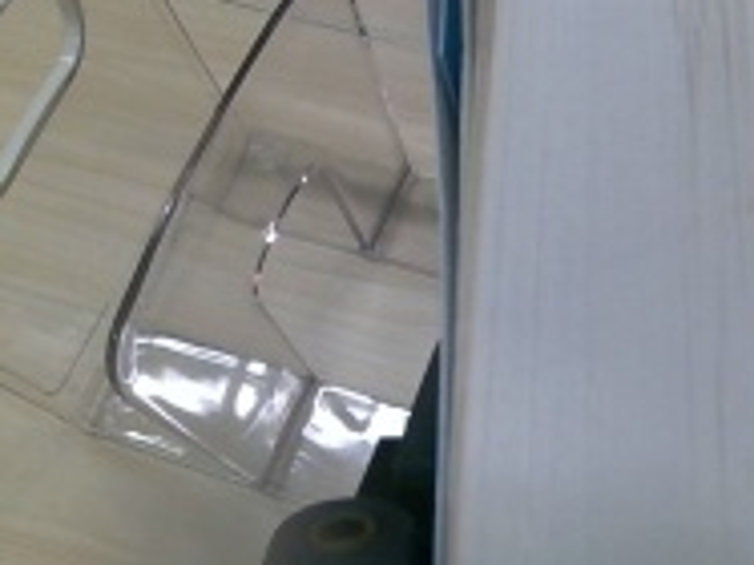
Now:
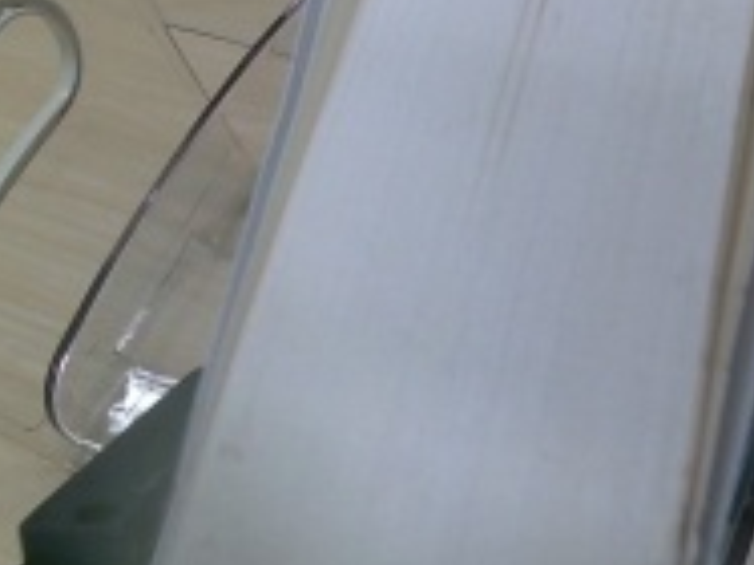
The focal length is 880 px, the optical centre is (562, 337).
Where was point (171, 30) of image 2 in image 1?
out of view
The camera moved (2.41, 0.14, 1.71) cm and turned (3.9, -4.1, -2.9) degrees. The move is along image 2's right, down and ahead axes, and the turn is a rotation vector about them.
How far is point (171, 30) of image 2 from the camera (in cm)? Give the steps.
In image 1: out of view, so can't triangulate
Depth by eye ~ 30.1 cm
